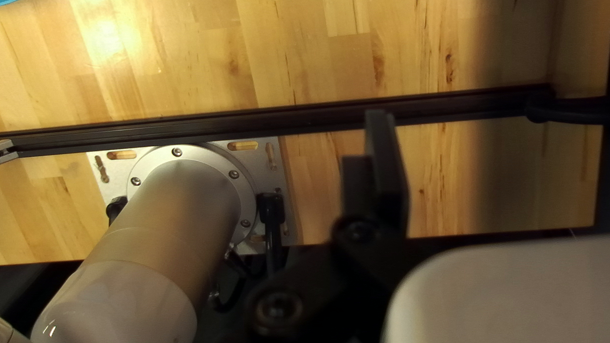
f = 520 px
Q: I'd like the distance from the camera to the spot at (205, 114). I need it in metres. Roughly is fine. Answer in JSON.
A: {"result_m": 0.47}
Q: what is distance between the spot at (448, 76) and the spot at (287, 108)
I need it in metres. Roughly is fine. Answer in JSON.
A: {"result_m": 0.14}
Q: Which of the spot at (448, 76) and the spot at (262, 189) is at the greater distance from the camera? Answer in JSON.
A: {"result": "spot at (262, 189)"}
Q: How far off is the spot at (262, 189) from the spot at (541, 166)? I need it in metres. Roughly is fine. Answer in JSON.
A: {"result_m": 0.26}
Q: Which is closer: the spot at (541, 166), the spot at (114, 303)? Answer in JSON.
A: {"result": "spot at (114, 303)"}
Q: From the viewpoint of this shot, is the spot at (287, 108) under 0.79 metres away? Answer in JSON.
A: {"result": true}
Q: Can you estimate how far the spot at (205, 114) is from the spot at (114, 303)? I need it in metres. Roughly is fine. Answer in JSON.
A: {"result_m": 0.20}
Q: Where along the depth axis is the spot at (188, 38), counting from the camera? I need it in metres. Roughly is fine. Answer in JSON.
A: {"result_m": 0.44}
